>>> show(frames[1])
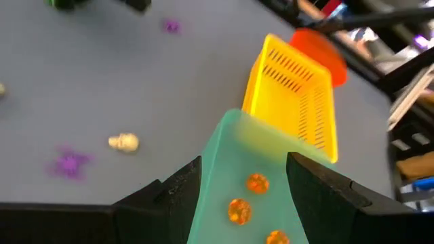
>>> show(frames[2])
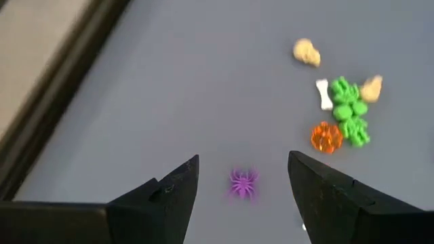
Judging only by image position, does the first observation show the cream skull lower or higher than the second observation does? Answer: lower
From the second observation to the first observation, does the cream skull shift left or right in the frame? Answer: left
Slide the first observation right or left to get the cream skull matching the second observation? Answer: right
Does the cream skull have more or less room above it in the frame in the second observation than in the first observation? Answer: less
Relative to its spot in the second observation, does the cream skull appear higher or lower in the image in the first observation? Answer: lower
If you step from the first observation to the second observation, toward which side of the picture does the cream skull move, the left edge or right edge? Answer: right edge
